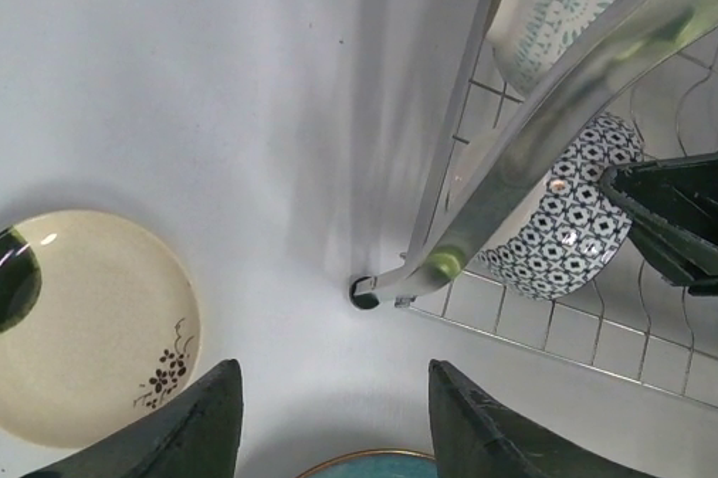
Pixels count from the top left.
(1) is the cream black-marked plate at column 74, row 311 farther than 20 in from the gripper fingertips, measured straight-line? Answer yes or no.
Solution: No.
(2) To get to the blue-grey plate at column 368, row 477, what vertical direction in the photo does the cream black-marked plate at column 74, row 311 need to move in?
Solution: down
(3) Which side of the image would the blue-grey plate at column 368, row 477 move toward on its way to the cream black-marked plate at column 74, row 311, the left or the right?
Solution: left
